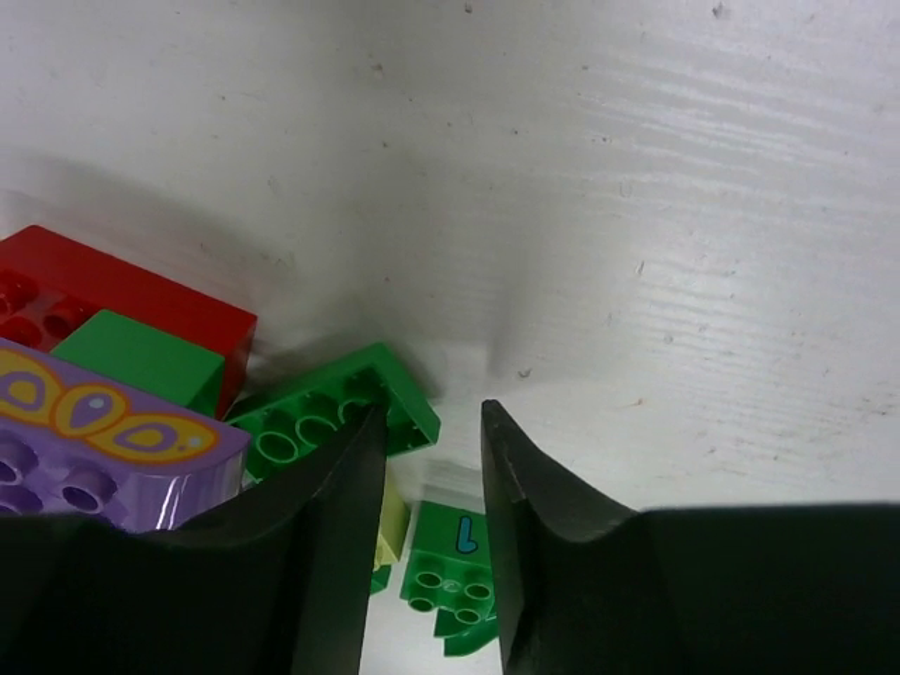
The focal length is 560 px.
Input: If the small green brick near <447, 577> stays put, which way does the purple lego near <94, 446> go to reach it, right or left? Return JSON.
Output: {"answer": "right"}
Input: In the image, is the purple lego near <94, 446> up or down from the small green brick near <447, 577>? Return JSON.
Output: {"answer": "up"}
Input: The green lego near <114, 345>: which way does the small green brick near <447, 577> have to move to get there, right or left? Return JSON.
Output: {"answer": "left"}
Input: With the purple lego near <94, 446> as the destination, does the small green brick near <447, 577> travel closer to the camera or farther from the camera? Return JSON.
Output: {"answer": "closer"}
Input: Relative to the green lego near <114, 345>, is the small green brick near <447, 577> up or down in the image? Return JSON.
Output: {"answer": "down"}
